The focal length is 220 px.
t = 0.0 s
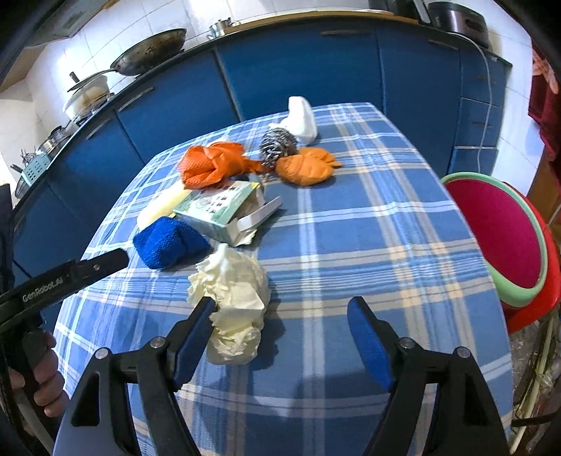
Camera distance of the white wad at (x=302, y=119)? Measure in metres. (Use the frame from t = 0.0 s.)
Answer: ~0.248 meters
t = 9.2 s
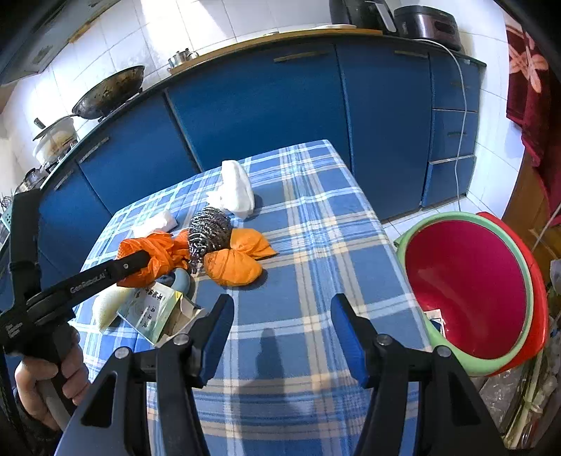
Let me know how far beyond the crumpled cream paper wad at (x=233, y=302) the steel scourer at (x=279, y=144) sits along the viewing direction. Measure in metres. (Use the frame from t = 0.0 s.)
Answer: ~0.116 meters
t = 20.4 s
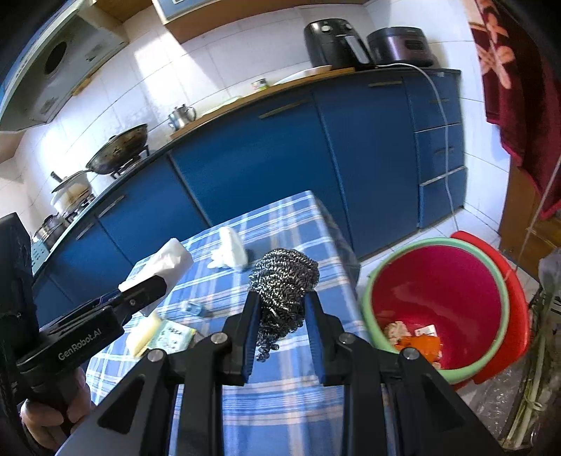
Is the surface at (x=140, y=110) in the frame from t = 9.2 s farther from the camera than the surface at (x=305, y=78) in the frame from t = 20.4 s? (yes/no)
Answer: no
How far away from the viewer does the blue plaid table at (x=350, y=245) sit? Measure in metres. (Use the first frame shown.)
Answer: ~0.159 meters
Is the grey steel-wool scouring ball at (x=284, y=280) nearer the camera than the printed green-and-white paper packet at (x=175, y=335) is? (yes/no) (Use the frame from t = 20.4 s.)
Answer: yes
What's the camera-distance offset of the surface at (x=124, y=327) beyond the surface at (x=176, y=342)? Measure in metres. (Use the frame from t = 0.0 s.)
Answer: ~0.085 meters
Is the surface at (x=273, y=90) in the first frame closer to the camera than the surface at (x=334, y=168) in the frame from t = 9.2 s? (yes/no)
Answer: no
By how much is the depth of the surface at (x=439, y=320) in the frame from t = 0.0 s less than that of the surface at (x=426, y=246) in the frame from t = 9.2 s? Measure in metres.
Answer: 0.184 meters
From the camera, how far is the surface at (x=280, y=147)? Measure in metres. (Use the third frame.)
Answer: ~0.597 meters
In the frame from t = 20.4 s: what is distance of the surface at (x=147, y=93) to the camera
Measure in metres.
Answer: ~0.737 meters
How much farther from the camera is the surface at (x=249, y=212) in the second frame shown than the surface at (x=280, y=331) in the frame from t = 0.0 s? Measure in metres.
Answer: 0.120 meters
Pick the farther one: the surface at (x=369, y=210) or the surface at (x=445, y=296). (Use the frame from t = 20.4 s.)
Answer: the surface at (x=369, y=210)
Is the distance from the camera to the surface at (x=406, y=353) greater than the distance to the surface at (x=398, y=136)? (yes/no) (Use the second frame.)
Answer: no
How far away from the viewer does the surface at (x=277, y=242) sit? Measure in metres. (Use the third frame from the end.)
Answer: ~0.180 meters
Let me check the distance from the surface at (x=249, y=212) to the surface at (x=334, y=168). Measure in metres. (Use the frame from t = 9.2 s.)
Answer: ~0.140 meters
